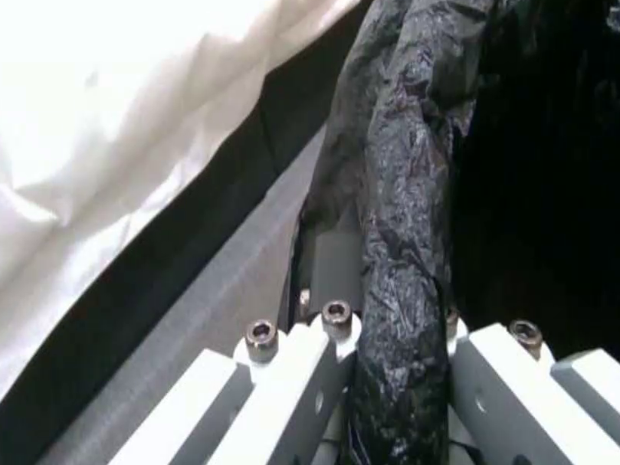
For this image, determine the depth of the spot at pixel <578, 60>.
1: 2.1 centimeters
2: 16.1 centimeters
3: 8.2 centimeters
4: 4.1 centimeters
2
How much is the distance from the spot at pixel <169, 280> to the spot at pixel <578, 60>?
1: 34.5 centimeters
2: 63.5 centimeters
1
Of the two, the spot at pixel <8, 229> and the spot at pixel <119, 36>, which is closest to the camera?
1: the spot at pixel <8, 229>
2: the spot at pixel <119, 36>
1
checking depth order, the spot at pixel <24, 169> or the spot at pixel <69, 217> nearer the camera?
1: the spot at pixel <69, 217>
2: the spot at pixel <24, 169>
2
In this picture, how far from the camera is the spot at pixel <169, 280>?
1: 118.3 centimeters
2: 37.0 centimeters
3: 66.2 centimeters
2
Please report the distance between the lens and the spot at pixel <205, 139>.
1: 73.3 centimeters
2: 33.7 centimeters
2
